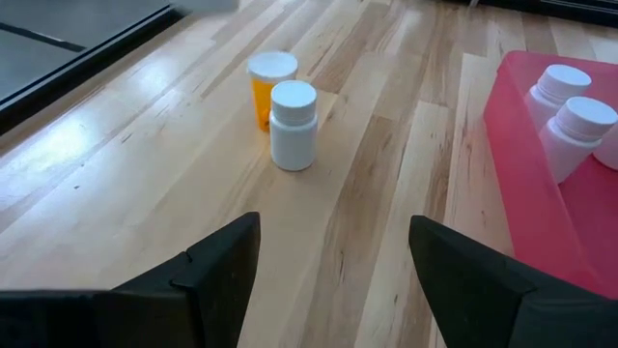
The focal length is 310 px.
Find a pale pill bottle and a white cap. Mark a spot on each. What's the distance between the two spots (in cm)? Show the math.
Pale pill bottle: at (294, 95), depth ≈ 24.1 cm
White cap: at (273, 66), depth ≈ 27.4 cm
Offset across the image ≈ 4.0 cm
Depth offset = 27.4 − 24.1 = 3.3 cm
Total distance = √(offset across the image² + depth offset²) = √(4.0² + 3.3²) = 5.2 cm
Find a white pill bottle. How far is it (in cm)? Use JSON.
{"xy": [565, 81], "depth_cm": 27.0}
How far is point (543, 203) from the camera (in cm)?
20.8
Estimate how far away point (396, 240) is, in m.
0.24
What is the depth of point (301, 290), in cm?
21.4
